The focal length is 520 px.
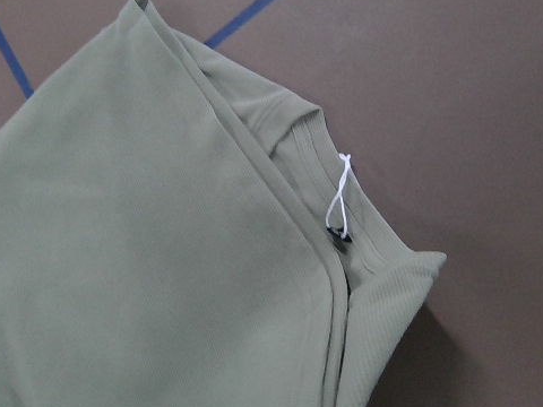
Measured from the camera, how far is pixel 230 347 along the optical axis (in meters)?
0.361

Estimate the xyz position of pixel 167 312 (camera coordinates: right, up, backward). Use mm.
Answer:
(-75, -79, -383)

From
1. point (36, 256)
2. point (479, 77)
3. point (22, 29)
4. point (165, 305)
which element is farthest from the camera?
point (22, 29)

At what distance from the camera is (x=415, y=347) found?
0.329 metres

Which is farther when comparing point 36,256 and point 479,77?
point 36,256

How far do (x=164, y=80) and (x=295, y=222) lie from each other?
6.32 inches

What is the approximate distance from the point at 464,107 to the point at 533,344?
0.157 meters

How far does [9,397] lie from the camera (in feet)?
1.359

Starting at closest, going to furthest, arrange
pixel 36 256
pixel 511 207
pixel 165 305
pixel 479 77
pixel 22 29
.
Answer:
pixel 511 207
pixel 479 77
pixel 165 305
pixel 36 256
pixel 22 29

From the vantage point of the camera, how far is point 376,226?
350 mm

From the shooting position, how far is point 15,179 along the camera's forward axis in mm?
454

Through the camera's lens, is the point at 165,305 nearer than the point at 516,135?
No

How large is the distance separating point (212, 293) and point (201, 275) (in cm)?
1.6

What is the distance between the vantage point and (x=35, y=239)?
435 millimetres

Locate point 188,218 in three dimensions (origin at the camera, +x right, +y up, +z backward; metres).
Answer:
(-0.062, -0.011, -0.395)

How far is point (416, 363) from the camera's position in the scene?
327 millimetres

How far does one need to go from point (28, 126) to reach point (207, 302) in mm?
229

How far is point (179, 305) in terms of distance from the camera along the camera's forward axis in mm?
382

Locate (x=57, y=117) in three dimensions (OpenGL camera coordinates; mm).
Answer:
(-181, 73, -452)

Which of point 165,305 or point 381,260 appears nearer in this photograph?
point 381,260

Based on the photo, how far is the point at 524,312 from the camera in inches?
12.30

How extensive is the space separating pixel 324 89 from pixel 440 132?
9.0 centimetres

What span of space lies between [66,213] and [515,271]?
338mm
